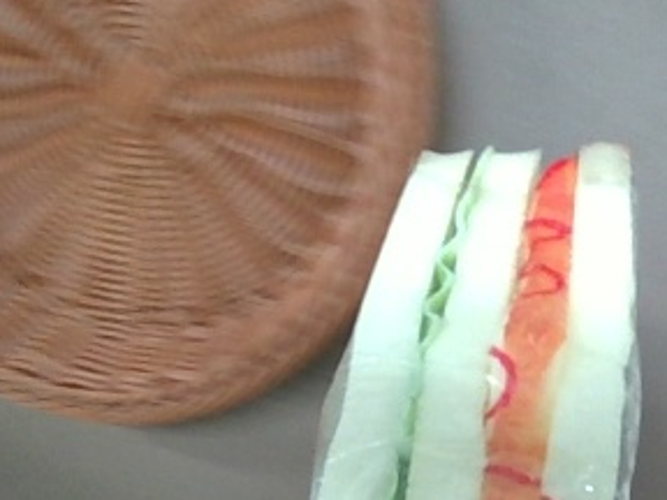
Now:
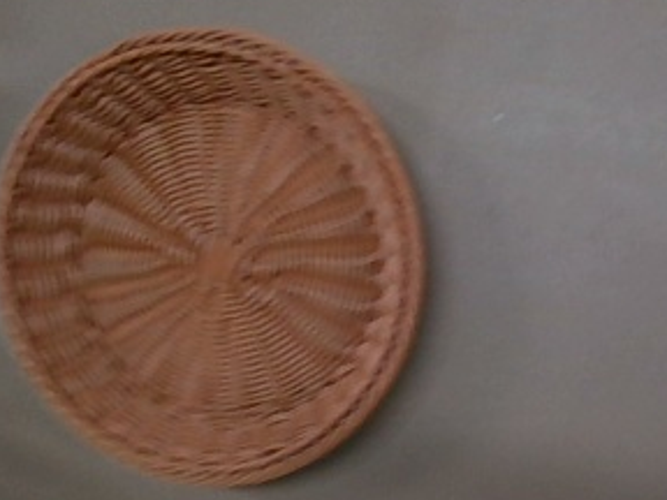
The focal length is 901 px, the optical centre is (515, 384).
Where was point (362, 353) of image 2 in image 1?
[321, 257]
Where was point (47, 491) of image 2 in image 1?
out of view
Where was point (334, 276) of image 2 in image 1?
[297, 136]
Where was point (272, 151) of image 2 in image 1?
out of view
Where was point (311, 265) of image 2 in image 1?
[265, 113]
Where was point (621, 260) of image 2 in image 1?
out of view
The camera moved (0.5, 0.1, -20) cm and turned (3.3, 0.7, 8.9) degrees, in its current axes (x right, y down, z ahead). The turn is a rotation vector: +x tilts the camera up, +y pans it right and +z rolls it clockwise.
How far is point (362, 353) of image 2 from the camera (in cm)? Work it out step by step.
Same point in image 1: (321, 257)
Lens distortion: small
Without the rotation = (321, 257) rotated by (-3.3, -0.7, -8.9) degrees = (297, 341)
Disparity in x = 297 - 362 = -65 px
Pixels from centre = 297 - 515 = -218 px
Depth = (focal length * move right - pixels from centre * move ahead) / disparity = (901 * 0.5 - (-218) * (-20)) / (-65) = (450.5 - 4360) / (-65) = -3909.5 / (-65) = 60.1 cm
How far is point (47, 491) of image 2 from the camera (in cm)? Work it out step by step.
Same point in image 1: out of view, so can't triangulate
Depth by eye: about 66.9 cm
